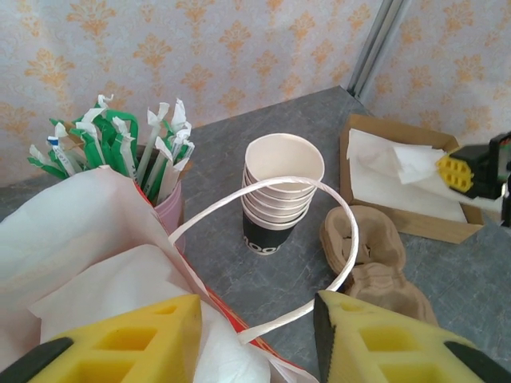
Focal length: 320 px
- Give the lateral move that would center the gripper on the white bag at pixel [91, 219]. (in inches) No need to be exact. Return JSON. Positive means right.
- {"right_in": -5}
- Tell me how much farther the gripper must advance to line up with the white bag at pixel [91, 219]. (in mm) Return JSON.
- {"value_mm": 117}
